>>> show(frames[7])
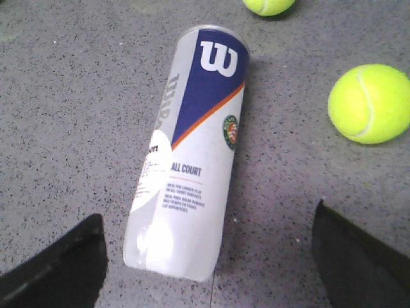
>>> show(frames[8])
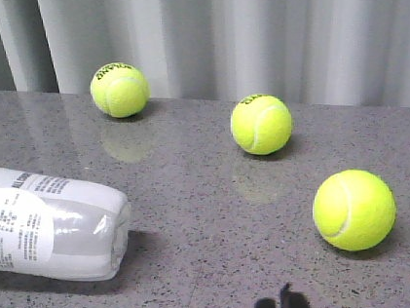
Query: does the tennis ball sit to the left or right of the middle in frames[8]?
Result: right
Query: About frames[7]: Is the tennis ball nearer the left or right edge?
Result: right
